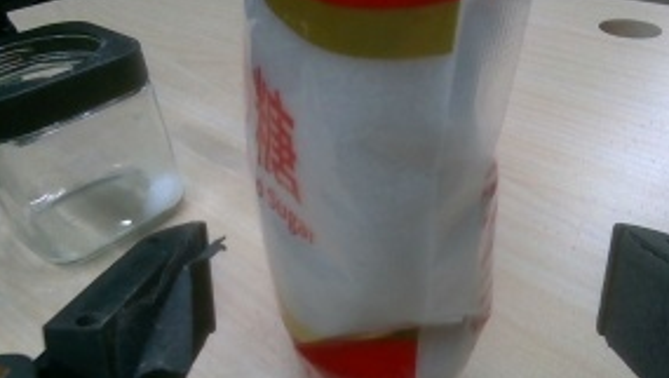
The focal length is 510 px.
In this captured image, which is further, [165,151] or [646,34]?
[646,34]

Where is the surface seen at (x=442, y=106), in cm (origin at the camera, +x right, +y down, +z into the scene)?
(1.6, -1.2, 7.6)

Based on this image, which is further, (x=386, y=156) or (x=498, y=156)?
(x=498, y=156)

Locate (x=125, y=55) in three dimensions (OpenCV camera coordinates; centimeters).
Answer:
(-8.4, -5.4, 21.2)

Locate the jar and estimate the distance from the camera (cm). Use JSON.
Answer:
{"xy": [62, 132], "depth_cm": 20.4}

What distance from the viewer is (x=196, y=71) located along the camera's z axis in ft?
1.341

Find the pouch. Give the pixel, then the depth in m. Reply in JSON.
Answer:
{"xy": [379, 153], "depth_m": 0.084}

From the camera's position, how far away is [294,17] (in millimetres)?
81

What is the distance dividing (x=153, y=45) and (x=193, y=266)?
422 millimetres

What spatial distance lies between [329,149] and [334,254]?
0.085 ft

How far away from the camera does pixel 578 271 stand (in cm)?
21.0

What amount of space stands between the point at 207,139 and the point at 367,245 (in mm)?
244

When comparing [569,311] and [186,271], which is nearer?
[186,271]

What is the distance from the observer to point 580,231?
9.01 inches

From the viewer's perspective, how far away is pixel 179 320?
0.080 m

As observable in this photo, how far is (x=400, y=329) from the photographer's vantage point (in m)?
0.112

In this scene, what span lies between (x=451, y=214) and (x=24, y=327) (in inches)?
7.75

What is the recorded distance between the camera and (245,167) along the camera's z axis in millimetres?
293

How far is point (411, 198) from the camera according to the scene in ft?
0.284
